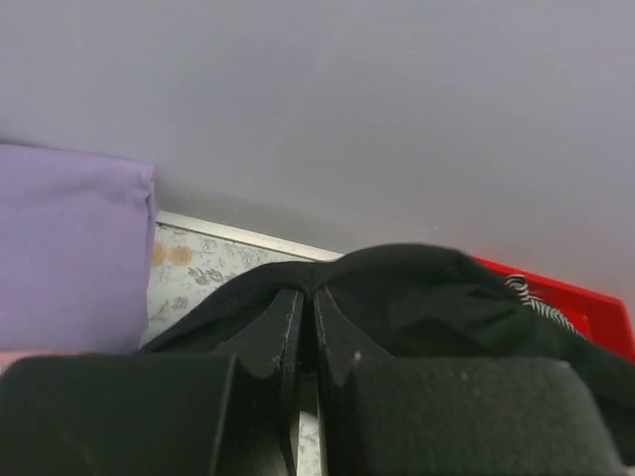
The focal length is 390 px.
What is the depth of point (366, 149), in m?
0.421
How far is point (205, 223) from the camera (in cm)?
56.9
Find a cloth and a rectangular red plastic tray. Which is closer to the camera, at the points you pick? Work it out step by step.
Cloth: at (77, 212), depth ≈ 43.0 cm
Rectangular red plastic tray: at (598, 314), depth ≈ 82.1 cm
Compare the depths: 43.0 < 82.1
Answer: cloth
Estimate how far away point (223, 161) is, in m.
0.449
